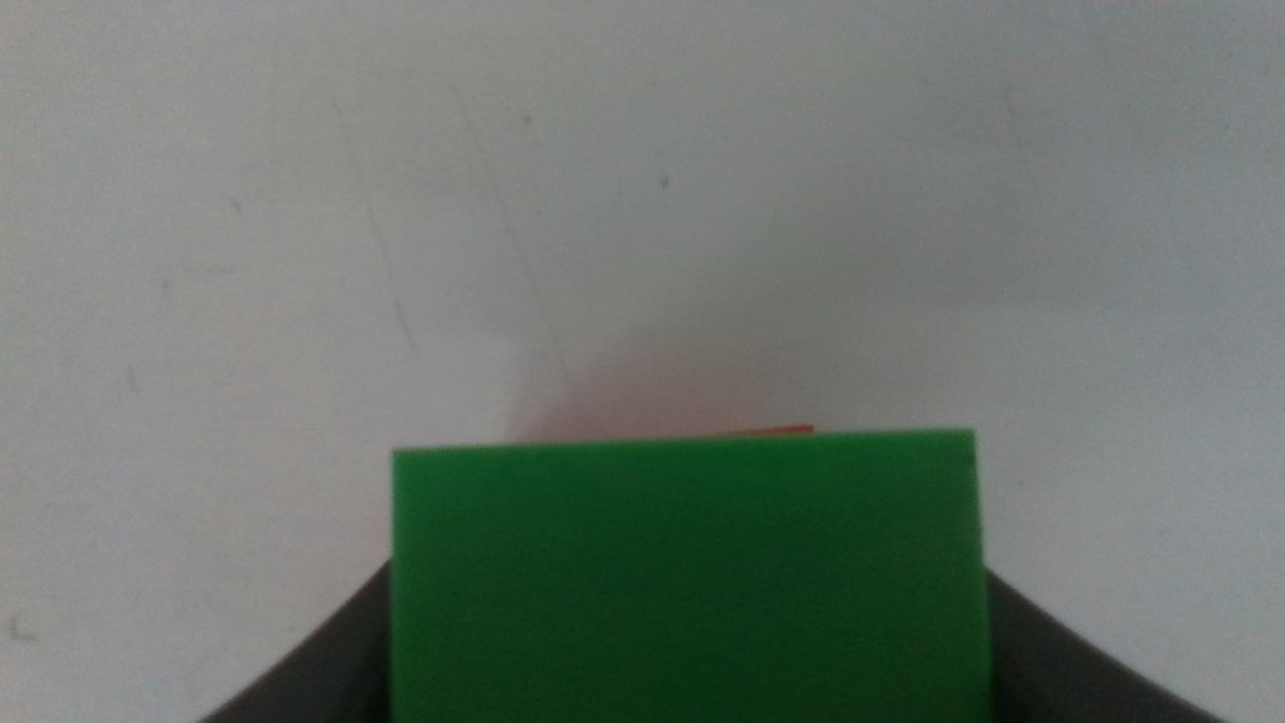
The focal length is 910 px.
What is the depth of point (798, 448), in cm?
8.5
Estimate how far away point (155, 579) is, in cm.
16.8
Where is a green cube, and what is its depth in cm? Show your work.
Pixel: (681, 583)
Edges: (392, 576), (986, 576)
Span in the image = 986 - 392 = 594 px
Physical span ~ 5.6 cm
Depth = focal length * physical span / span in the image = 910 * 5.6 / 594 = 8.6 cm
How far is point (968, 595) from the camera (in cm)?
9.1
